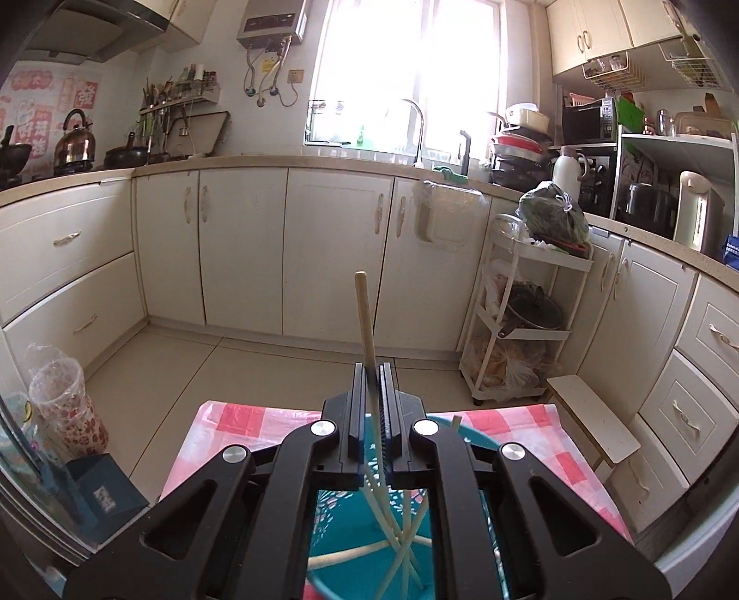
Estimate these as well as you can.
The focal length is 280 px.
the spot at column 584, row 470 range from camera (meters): 0.255
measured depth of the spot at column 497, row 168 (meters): 1.317
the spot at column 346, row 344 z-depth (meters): 1.164
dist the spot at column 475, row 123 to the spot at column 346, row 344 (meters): 1.416
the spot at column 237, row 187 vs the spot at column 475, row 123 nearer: spot at column 237, row 187
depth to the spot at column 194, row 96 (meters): 1.031
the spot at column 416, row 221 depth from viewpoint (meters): 0.963
